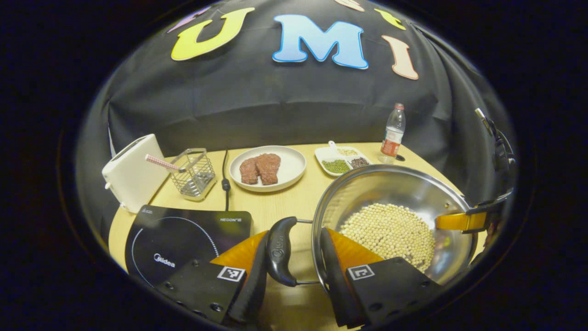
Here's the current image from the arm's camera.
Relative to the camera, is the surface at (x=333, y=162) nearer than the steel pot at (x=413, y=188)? No
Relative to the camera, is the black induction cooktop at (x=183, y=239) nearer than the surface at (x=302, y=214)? Yes
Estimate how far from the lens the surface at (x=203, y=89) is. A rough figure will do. 39 centimetres
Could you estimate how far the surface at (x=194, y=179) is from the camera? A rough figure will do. 29 centimetres
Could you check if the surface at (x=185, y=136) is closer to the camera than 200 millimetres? No
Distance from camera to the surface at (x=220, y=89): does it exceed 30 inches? No
